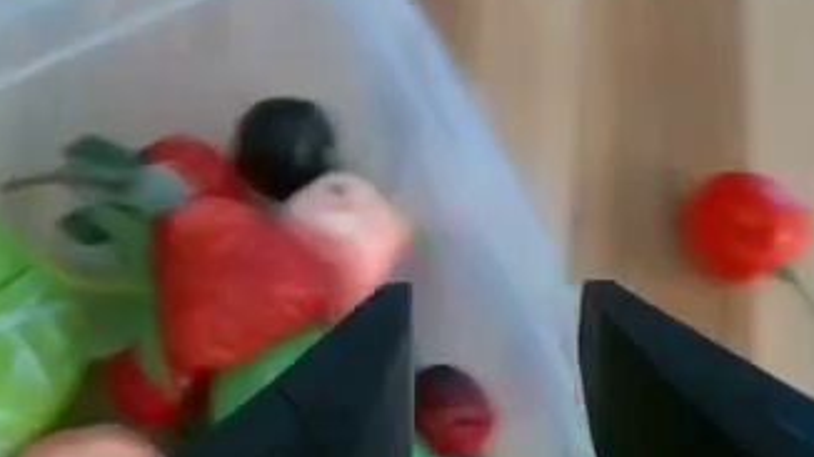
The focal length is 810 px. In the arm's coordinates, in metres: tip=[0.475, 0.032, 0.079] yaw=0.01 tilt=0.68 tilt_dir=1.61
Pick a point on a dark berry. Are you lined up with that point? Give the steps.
Dark berry: pixel (283, 136)
Spot straight below the gripper: (480, 368)
Offset right in the picture ≈ -0.042 m
Offset up in the picture ≈ 0.044 m
Picture right, in the arm's axes = (cos(yaw), sin(yaw)) = (cos(0.01), sin(0.01)) = (1.000, 0.010)
Picture up, in the arm's axes = (-sin(yaw), cos(yaw)) = (-0.010, 1.000)
Move = offset right * picture right + offset up * picture up = -0.042 * (1.000, 0.010) + 0.044 * (-0.010, 1.000) = (-0.042, 0.044) m
Target = tip + move = (0.475, 0.032) + (-0.042, 0.044) = (0.433, 0.076) m
Length of the move = sqrt((-0.042)^2 + 0.044^2) = 0.061 m
Lined up (within 0.02 m)? 0.061 >= 0.02, so no
